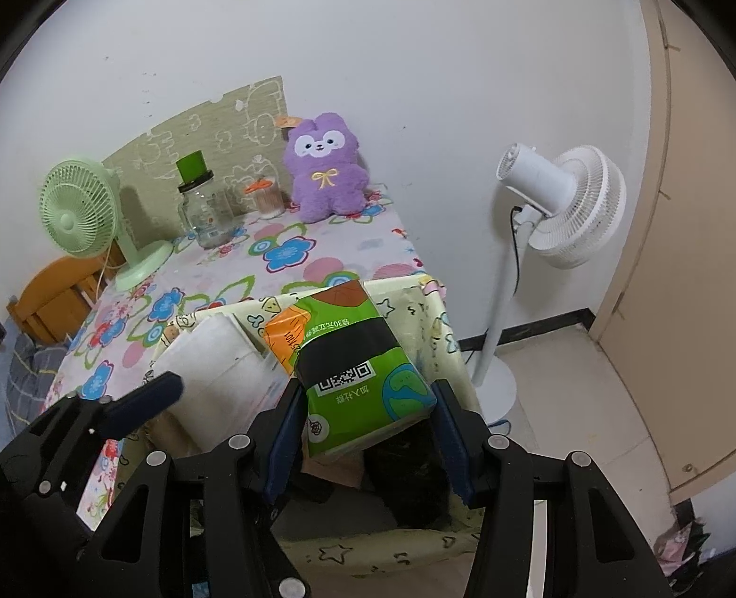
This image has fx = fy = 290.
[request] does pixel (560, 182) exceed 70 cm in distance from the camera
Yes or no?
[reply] no
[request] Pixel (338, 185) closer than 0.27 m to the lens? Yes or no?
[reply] no
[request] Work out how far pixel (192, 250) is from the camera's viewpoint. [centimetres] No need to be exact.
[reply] approx. 51 cm
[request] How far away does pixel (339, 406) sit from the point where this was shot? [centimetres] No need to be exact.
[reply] approx. 10 cm
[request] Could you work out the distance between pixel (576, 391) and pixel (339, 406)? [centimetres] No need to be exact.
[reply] approx. 116 cm
